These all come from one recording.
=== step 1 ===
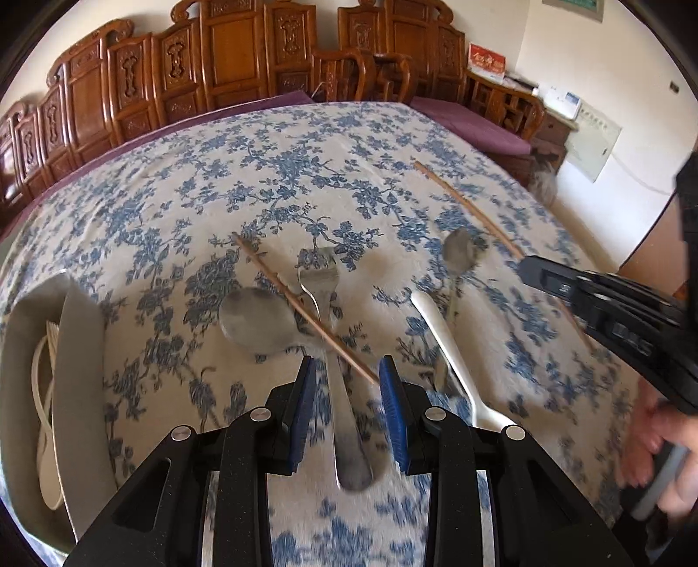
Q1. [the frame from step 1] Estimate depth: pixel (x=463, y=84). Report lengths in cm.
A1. 98.4

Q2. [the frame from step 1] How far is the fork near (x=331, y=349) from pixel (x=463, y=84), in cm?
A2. 154.4

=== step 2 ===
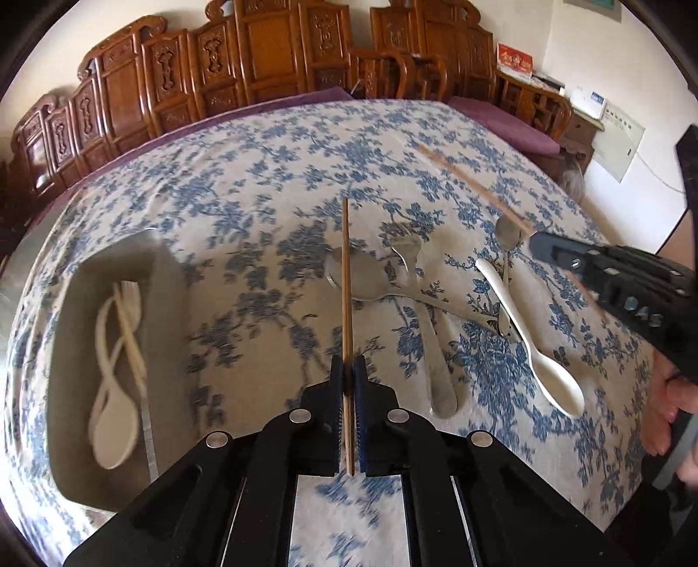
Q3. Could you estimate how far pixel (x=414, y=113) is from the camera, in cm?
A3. 45.6

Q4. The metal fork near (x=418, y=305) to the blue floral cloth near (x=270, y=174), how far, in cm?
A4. 24.4

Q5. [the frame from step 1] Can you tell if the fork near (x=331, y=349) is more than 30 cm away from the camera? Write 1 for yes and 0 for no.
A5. 0

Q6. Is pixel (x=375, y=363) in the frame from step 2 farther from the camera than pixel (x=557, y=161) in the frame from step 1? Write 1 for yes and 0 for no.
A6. 0

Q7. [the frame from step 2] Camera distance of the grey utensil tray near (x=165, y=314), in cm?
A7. 15.1

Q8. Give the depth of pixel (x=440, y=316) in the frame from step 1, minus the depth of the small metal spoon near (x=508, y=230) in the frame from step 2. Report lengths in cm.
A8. -5.5

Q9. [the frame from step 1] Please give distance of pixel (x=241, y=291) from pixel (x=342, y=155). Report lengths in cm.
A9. 23.9

